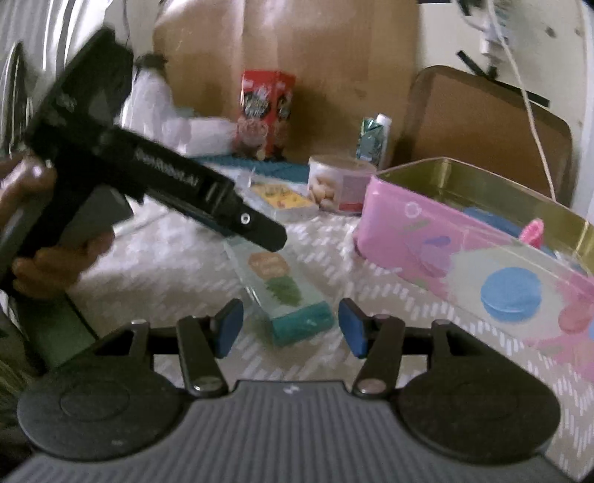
Q: Who is nearer to the camera, the spot at pixel (139,299) or the spot at pixel (187,25)?
A: the spot at pixel (139,299)
Q: Please identify which of the spot at pixel (96,298) and the spot at pixel (219,238) is nearest the camera.
A: the spot at pixel (96,298)
Q: I want to know how far the spot at pixel (282,151) is from the camera. I need it in inches.
A: about 25 in
Q: Along the viewing direction, how far away is the spot at pixel (268,291) in inches?
A: about 7 in
Q: Estimate how far from the lens the spot at pixel (367,155) is. I need it in inches.
A: about 19 in
Q: What is the Euclidean distance between the spot at pixel (139,299) and the spot at pixel (282,151) in inches?
A: about 21 in
